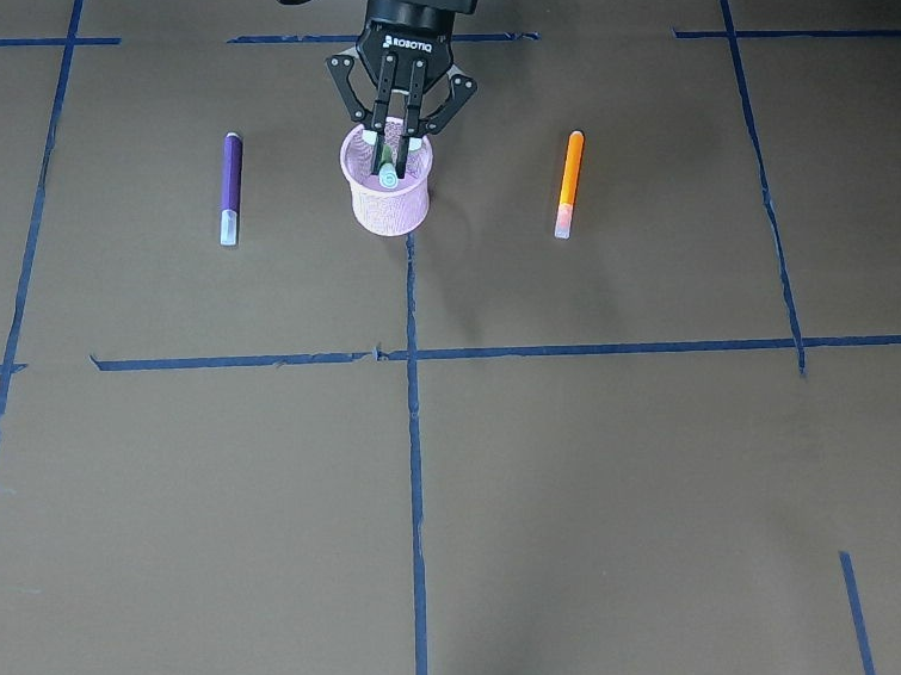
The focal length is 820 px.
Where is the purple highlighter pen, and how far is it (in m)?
(232, 173), 0.902 m
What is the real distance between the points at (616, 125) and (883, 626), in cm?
57.2
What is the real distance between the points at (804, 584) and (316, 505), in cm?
45.6
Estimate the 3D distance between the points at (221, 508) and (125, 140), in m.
0.425
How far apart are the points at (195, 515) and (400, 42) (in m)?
0.469
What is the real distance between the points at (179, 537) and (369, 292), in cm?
29.1
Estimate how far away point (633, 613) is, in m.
0.746
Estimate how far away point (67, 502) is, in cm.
76.2
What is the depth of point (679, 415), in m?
0.820
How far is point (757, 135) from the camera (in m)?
0.964
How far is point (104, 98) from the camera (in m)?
0.941
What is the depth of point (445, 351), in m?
0.836
